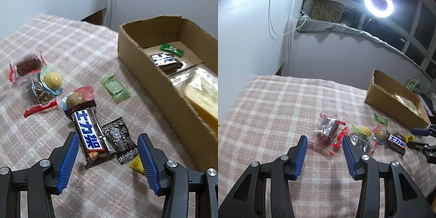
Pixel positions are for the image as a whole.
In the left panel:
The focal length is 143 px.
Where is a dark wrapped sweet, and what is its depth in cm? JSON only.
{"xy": [121, 138], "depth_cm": 15.9}
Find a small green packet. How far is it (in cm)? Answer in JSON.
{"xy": [172, 48], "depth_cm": 24.5}
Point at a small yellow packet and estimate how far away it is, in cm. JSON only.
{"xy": [137, 164], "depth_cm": 14.9}
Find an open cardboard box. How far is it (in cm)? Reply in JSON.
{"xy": [154, 83], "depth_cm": 16.8}
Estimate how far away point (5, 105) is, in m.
0.20
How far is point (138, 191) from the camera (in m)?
0.13
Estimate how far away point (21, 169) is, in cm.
14.3
